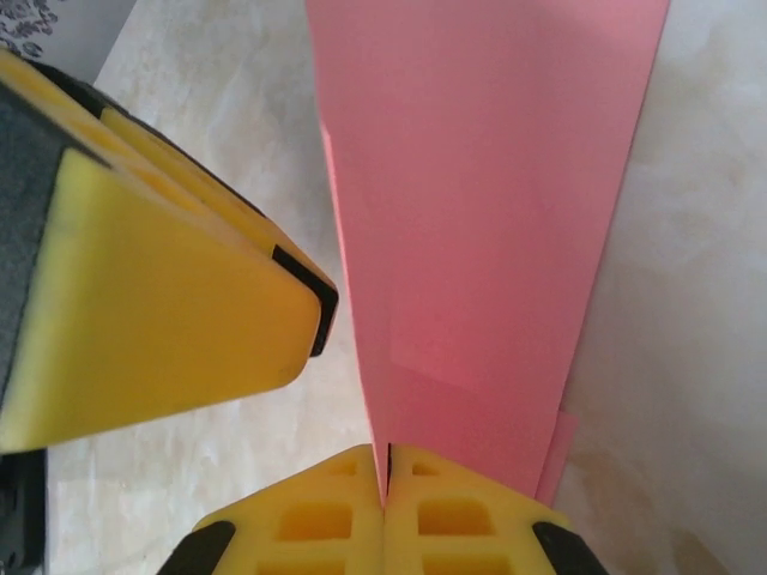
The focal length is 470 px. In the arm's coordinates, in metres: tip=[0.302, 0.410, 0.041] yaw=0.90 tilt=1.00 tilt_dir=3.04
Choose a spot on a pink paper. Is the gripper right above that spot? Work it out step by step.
Pink paper: at (481, 119)
Going straight down, the gripper lands at: (386, 470)
Gap right in the image ≈ 0.017 m
Gap up in the image ≈ 0.088 m
Image right, in the arm's axes = (cos(yaw), sin(yaw)) = (cos(0.90), sin(0.90)) = (0.622, 0.783)
Image up, in the arm's axes = (-sin(yaw), cos(yaw)) = (-0.783, 0.622)
Move = gap right * image right + gap up * image up = 0.017 * (0.622, 0.783) + 0.088 * (-0.783, 0.622) = (-0.058, 0.068) m
New position = tip + move = (0.302, 0.410) + (-0.058, 0.068) = (0.244, 0.478) m
Distance to move = sqrt((-0.058)^2 + 0.068^2) = 0.089 m
Lined up (within 0.02 m)? 0.089 >= 0.02, so no
